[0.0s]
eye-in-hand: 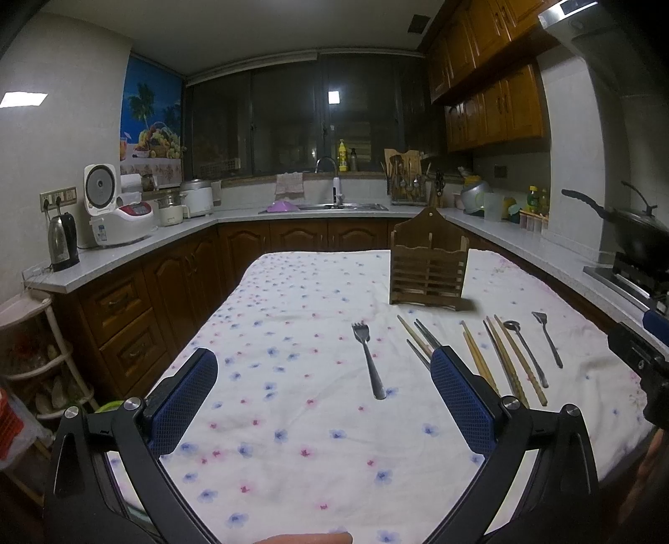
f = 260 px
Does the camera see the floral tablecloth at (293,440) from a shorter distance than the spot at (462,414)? no
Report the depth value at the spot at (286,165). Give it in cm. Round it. 204 centimetres
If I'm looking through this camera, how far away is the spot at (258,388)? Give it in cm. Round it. 28 centimetres
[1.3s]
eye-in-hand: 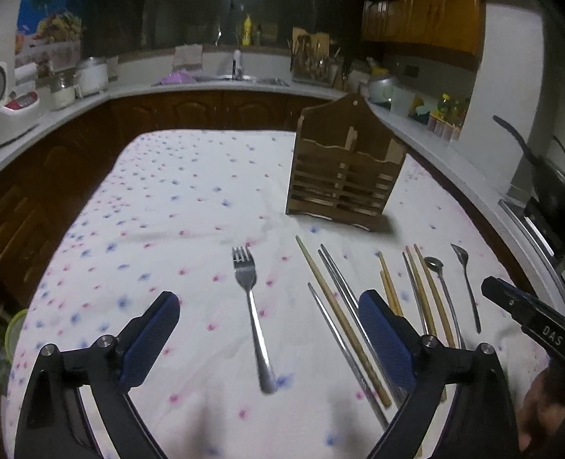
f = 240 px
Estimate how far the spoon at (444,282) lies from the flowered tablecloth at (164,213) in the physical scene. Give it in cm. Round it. 42 centimetres
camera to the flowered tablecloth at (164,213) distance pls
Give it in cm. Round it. 30 centimetres
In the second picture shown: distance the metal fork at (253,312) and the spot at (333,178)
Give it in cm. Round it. 19 centimetres
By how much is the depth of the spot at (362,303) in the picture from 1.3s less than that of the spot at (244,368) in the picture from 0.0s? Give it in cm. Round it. 21 centimetres
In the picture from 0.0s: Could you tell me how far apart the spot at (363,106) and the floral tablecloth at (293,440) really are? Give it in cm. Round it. 229 centimetres
